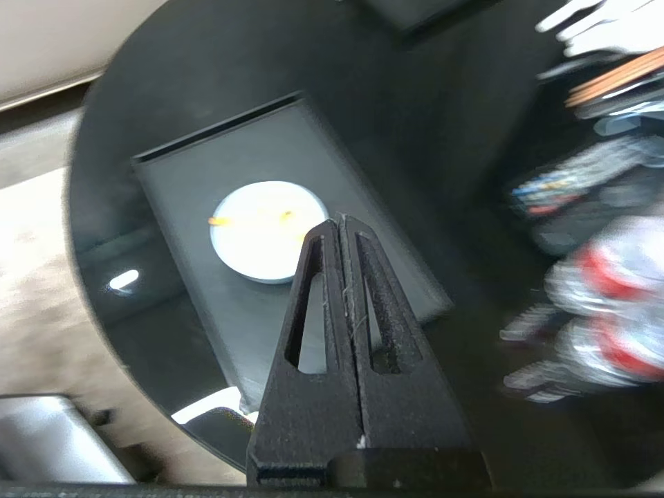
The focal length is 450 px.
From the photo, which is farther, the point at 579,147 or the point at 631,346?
the point at 579,147

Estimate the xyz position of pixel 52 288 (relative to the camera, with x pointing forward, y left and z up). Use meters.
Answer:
(0.935, 0.610, -0.087)

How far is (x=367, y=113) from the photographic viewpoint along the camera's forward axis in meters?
0.64

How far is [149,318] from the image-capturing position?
1.565ft

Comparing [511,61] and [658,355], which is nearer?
[658,355]

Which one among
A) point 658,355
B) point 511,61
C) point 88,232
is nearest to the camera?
point 658,355

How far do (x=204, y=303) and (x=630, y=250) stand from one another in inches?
16.64

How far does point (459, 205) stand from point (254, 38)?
421mm

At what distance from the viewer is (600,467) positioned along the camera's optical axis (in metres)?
0.44

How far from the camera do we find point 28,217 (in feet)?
3.27

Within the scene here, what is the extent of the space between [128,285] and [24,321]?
597mm

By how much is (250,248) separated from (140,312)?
5.55 inches

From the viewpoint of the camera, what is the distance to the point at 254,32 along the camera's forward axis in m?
0.71

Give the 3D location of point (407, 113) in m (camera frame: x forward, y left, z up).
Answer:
(0.648, -0.108, 0.193)

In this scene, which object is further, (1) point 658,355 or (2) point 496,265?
(2) point 496,265

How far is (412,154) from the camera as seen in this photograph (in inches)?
24.10

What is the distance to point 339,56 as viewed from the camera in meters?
0.70

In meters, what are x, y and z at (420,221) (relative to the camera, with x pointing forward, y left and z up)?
(0.561, -0.109, 0.034)

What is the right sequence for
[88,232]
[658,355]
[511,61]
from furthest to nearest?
[511,61], [88,232], [658,355]

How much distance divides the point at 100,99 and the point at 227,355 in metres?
0.43

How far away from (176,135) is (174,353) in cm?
30.6

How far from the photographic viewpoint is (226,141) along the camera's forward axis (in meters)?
0.59

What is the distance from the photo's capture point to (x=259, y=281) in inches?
19.60
